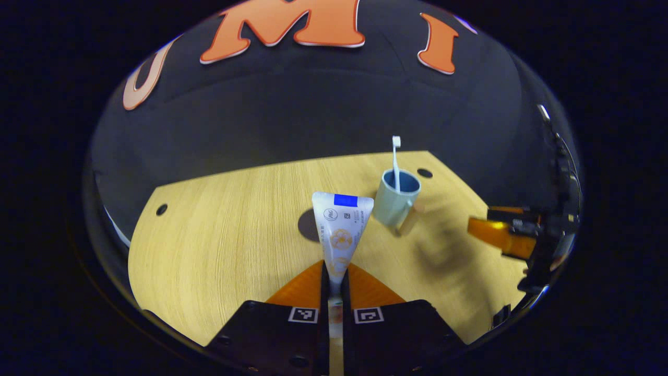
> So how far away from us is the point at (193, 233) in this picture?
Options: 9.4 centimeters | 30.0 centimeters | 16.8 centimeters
30.0 centimeters
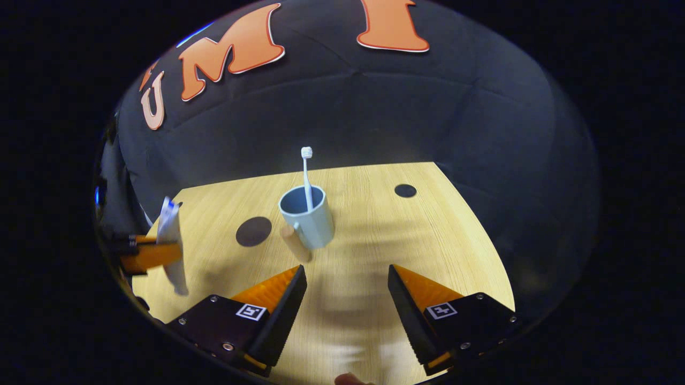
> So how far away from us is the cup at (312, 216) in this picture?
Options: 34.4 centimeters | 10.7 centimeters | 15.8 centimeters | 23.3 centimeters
23.3 centimeters
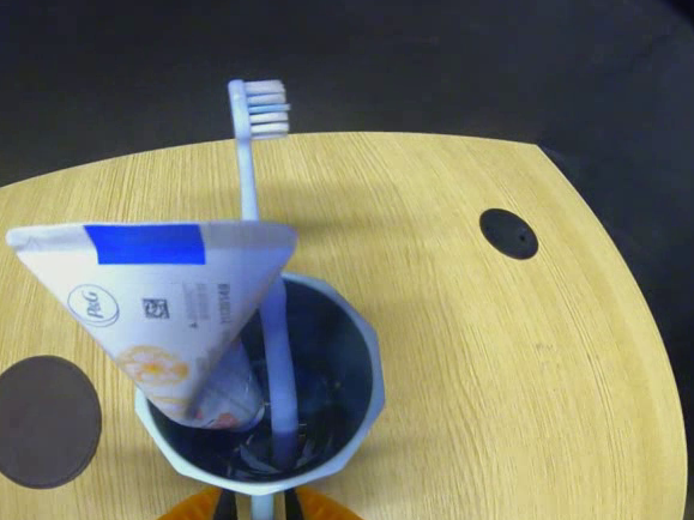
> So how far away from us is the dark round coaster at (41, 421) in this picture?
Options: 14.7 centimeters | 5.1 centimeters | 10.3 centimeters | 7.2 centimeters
14.7 centimeters
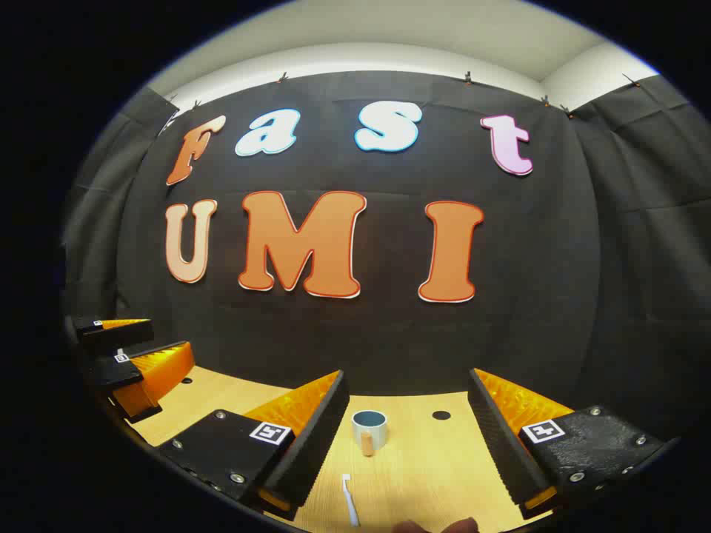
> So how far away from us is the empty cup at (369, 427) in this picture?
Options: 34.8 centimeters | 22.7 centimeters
34.8 centimeters
